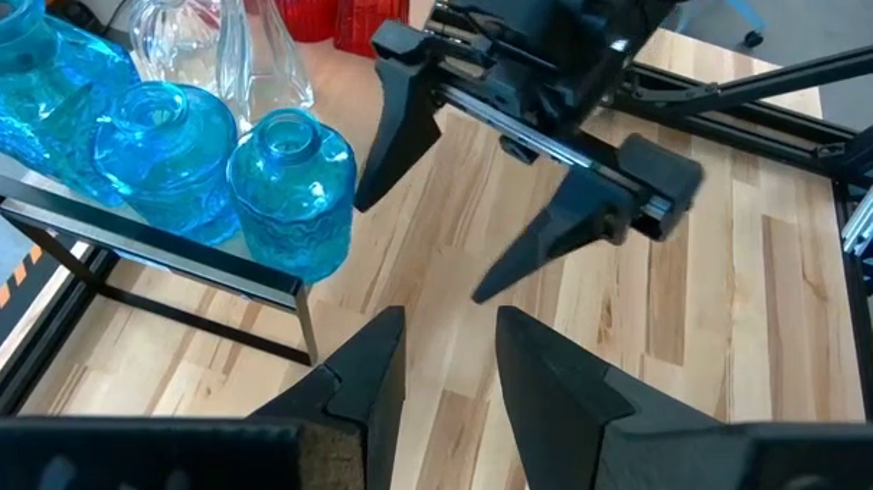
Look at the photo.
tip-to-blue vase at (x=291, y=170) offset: left 6.8 centimetres, then up 1.4 centimetres, then forward 12.0 centimetres
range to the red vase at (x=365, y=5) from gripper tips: 30.8 centimetres
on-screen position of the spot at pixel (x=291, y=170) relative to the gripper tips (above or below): above
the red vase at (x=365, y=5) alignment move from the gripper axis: left 4.8 centimetres, then up 10.6 centimetres
